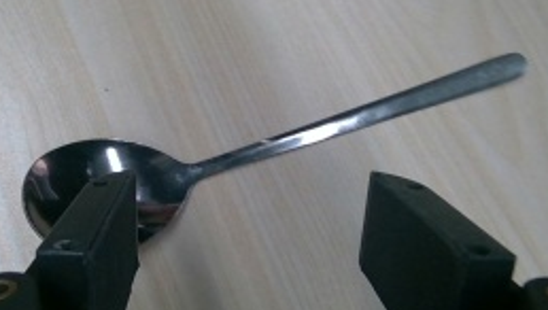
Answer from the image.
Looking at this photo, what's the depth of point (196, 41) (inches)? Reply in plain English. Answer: Relative to the camera, point (196, 41) sits at a depth of 6.5 in.
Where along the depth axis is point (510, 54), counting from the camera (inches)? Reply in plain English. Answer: Seen from the camera, point (510, 54) lies at a depth of 7.6 in.
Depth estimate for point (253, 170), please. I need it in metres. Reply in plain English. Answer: Relative to the camera, point (253, 170) sits at a depth of 0.158 m.
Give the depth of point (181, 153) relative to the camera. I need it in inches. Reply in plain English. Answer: Point (181, 153) sits 6.0 in from the camera.
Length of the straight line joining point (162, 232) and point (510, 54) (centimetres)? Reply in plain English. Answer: Measured in 3D, the distance from point (162, 232) to point (510, 54) is 14.9 cm.
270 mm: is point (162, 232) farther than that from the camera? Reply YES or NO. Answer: NO
